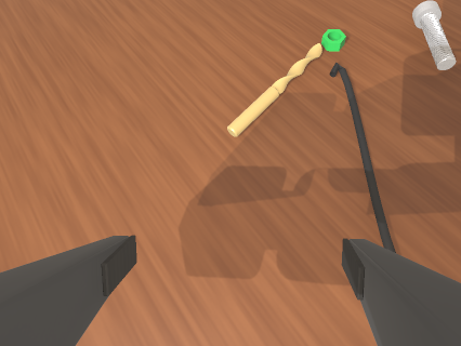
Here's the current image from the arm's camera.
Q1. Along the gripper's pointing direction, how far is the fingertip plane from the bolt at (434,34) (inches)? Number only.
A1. 3.5

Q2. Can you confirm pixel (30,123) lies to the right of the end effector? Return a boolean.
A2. False

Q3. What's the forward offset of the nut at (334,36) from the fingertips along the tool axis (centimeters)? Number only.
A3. 10.2

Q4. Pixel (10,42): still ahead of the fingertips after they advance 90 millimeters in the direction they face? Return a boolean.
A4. True

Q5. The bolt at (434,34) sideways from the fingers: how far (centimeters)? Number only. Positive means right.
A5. +11.0

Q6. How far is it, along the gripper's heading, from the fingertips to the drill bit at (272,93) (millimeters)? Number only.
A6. 70

